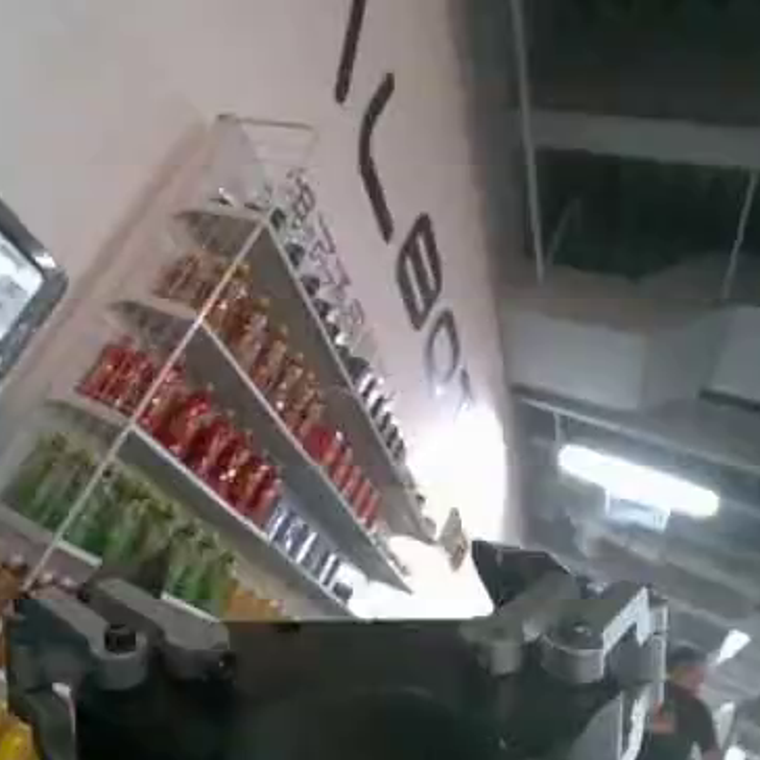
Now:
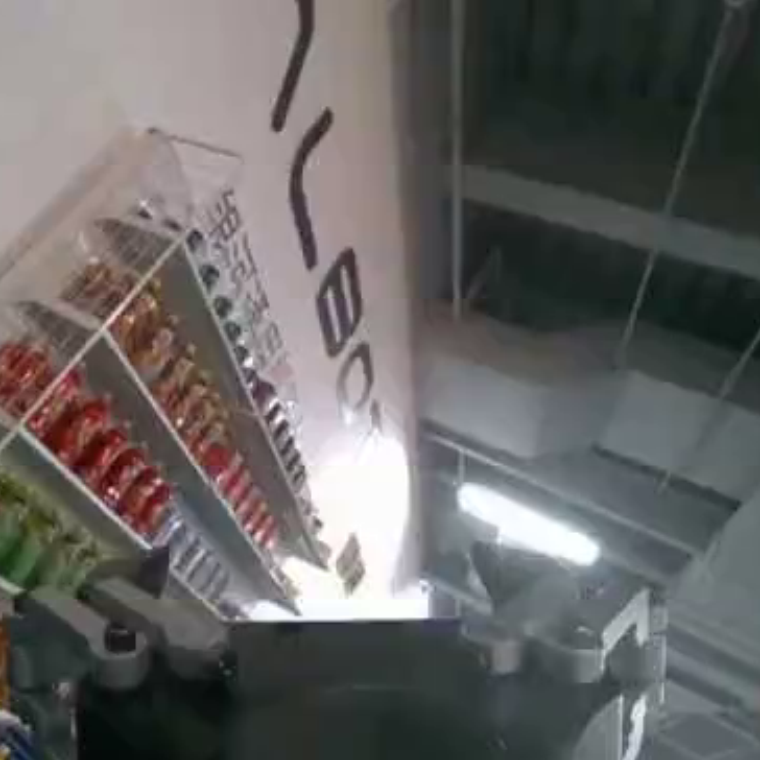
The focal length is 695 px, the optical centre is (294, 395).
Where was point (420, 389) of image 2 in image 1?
[509, 353]
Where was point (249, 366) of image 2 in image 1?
[341, 343]
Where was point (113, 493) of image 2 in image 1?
[224, 483]
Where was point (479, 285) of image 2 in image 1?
[560, 236]
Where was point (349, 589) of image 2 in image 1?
[455, 565]
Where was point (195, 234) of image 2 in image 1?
[277, 213]
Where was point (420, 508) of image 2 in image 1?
[519, 475]
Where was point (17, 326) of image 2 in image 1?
[115, 328]
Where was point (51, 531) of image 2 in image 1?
[169, 525]
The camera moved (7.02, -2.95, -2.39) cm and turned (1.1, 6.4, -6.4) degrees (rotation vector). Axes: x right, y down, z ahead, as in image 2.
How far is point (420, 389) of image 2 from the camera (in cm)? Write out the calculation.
Match in image 1: (509, 353)
Lens distortion: small
With the camera's turn undone = (509, 353) rotated by (-1.1, -6.4, 6.4) degrees = (429, 387)
Shift in x = 429 - 420 = 9 px, too small to triangulate
Estimated depth: about 548.8 cm
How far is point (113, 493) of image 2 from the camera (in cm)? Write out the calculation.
Match in image 1: (224, 483)
Lens distortion: small
With the camera's turn undone = (224, 483) rotated by (-1.1, -6.4, 6.4) degrees = (134, 485)
Shift in x = 134 - 113 = 21 px
Pixels from centre = 134 - 294 = -160 px
Depth = (focal length * move right - pixels from centre * move ahead) / shift = (695 * 7.02 - (-160) * (-2.39)) / 21 = (4878.9 - 382.4) / 21 = 4496.5 / 21 = 214.1 cm
